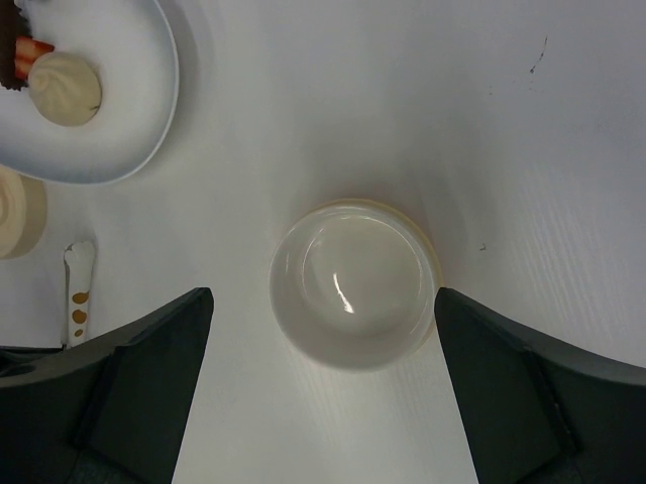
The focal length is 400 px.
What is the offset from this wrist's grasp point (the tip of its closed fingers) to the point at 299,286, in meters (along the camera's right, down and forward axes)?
(-0.019, 0.012, 0.153)

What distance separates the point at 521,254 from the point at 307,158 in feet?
0.555

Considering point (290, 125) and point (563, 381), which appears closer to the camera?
point (563, 381)

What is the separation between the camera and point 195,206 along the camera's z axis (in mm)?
335

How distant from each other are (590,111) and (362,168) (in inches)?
5.97

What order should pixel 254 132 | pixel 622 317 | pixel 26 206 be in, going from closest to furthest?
pixel 622 317, pixel 254 132, pixel 26 206

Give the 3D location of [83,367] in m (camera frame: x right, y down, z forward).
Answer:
(-0.048, 0.024, 0.077)

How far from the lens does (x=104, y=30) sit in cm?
33.2

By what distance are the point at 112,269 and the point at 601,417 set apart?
39.1 centimetres

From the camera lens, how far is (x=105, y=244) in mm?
366

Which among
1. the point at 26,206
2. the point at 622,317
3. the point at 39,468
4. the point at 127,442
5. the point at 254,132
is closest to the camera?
the point at 39,468

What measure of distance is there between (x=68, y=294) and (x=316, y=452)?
28.2 cm

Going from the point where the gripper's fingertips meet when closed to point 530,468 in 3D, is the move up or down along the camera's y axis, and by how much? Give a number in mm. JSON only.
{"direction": "down", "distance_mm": 28}

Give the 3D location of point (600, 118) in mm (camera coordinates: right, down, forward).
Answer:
(174, -82, 249)

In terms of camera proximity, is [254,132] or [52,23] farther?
[52,23]

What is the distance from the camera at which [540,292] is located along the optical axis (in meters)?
0.270

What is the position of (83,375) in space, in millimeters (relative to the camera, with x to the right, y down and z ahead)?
(-45, 24, 73)

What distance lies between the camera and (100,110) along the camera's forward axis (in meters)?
0.343

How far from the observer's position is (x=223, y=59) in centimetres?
31.3

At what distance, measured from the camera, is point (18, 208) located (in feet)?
1.218

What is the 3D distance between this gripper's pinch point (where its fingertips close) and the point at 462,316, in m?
0.052

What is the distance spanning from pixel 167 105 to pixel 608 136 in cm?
31.5

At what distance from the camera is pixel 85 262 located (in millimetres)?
374

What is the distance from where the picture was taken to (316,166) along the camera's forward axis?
11.92 inches

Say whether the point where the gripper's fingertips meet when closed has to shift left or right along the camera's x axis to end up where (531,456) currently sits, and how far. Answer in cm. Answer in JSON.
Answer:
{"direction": "right", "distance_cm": 4.5}

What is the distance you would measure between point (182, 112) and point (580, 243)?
0.317 meters

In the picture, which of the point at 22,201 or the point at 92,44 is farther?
the point at 22,201
